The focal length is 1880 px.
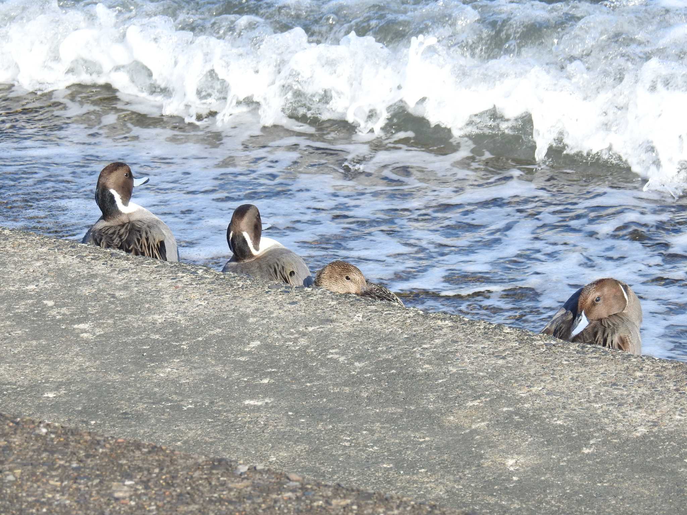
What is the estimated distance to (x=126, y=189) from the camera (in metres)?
13.0

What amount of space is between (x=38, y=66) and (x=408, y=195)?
940cm

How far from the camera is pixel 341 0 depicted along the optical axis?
81.3 ft

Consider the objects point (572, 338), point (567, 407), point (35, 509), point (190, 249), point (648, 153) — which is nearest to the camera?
point (35, 509)

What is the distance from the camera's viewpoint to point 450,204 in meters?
14.6

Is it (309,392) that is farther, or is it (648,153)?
(648,153)

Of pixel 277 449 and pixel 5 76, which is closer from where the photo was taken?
pixel 277 449

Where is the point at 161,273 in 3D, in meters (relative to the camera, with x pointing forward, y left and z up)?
(7.59, 0.73, -0.06)

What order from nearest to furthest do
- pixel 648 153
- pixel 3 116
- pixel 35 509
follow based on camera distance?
1. pixel 35 509
2. pixel 648 153
3. pixel 3 116

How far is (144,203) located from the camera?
49.3ft

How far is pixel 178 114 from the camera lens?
2056 cm

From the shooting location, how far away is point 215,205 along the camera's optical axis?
14.9 m

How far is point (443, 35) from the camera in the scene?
21875mm

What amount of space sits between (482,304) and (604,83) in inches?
307

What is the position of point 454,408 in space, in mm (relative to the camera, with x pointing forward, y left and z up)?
(5676, -334, -456)

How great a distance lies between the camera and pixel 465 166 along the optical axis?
55.0 feet

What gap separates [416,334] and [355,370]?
55 centimetres

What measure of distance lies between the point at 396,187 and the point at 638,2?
24.2ft

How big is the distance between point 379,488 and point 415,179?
1113 cm

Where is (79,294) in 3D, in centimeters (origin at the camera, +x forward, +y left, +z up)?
(713, 100, -14)

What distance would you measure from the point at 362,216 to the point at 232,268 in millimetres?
2837

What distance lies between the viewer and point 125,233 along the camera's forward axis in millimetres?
11859

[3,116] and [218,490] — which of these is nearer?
[218,490]
